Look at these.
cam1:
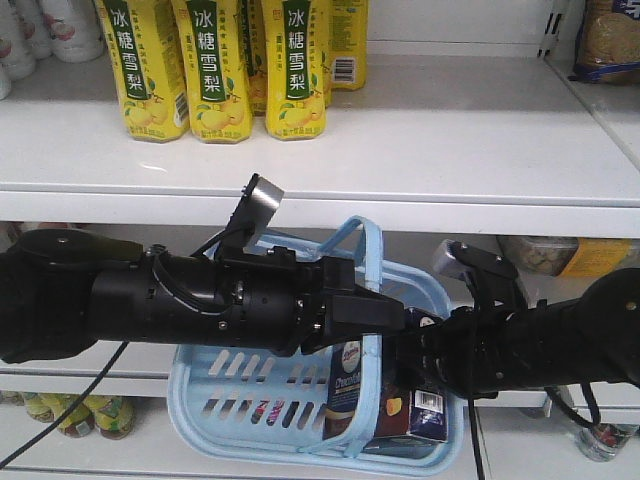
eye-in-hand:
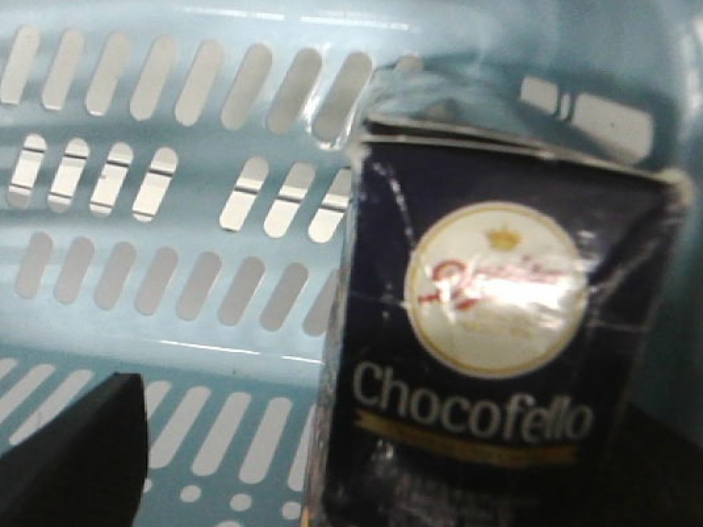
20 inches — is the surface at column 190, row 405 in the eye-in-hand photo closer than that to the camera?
yes
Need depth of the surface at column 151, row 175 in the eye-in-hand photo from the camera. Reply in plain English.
From where the picture was taken, the surface at column 151, row 175 in the eye-in-hand photo is about 9.7 inches away.
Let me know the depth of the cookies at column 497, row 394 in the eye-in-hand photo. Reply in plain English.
The cookies at column 497, row 394 in the eye-in-hand photo appears at a camera distance of 3.2 inches.
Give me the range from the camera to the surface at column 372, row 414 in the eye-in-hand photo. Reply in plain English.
Relative to the camera, the surface at column 372, row 414 in the eye-in-hand photo sits at a depth of 3.3 inches.
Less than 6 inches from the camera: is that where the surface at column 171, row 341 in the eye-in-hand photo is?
no
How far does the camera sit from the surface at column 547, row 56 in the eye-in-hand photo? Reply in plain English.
The distance from the camera to the surface at column 547, row 56 in the eye-in-hand photo is 7.7 inches.
